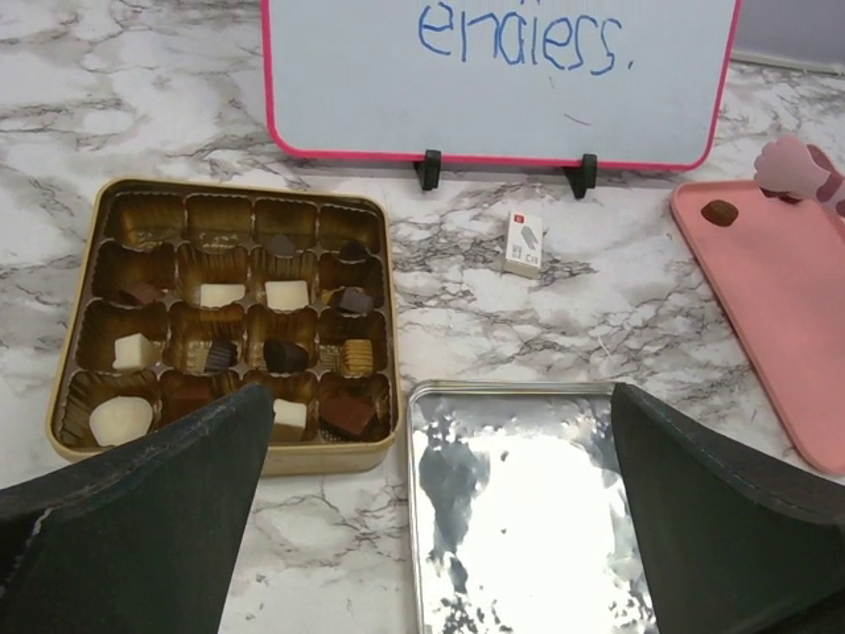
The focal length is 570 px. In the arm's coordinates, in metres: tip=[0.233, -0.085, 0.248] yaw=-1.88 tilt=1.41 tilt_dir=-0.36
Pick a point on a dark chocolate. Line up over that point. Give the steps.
Dark chocolate: at (351, 300)
Going straight down, the gripper lands at: (349, 548)
Error right in the picture ~ -0.017 m
Error up in the picture ~ 0.146 m
Picture right, in the arm's axes = (cos(yaw), sin(yaw)) = (cos(-1.88), sin(-1.88)) = (-0.304, -0.953)
Picture up, in the arm's axes = (-sin(yaw), cos(yaw)) = (0.953, -0.304)
Move = error right * picture right + error up * picture up = -0.017 * (-0.304, -0.953) + 0.146 * (0.953, -0.304) = (0.144, -0.028) m
Target = tip + move = (0.233, -0.085) + (0.144, -0.028) = (0.377, -0.113) m
Length of the move = sqrt(0.144**2 + (-0.028)**2) = 0.147 m
Already lined up (within 0.02 m)? 0.147 >= 0.02, so no
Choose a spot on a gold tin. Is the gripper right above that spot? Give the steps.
Gold tin: at (180, 237)
Going straight down, the gripper lands at: (349, 548)
Error right in the picture ~ -0.126 m
Error up in the picture ~ 0.167 m
Picture right, in the arm's axes = (cos(yaw), sin(yaw)) = (cos(-1.88), sin(-1.88)) = (-0.304, -0.953)
Picture up, in the arm's axes = (-sin(yaw), cos(yaw)) = (0.953, -0.304)
Move = error right * picture right + error up * picture up = -0.126 * (-0.304, -0.953) + 0.167 * (0.953, -0.304) = (0.197, 0.069) m
Target = tip + move = (0.233, -0.085) + (0.197, 0.069) = (0.430, -0.016) m
Length of the move = sqrt(0.197**2 + 0.069**2) = 0.209 m
Lined up (within 0.02 m)? 0.209 >= 0.02, so no
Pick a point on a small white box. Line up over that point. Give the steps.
Small white box: at (526, 227)
Going straight down, the gripper lands at: (349, 548)
Error right in the picture ~ 0.122 m
Error up in the picture ~ 0.258 m
Picture right, in the arm's axes = (cos(yaw), sin(yaw)) = (cos(-1.88), sin(-1.88)) = (-0.304, -0.953)
Picture up, in the arm's axes = (-sin(yaw), cos(yaw)) = (0.953, -0.304)
Move = error right * picture right + error up * picture up = 0.122 * (-0.304, -0.953) + 0.258 * (0.953, -0.304) = (0.209, -0.195) m
Target = tip + move = (0.233, -0.085) + (0.209, -0.195) = (0.442, -0.280) m
Length of the move = sqrt(0.209**2 + (-0.195)**2) = 0.286 m
Already lined up (within 0.02 m)? 0.286 >= 0.02, so no
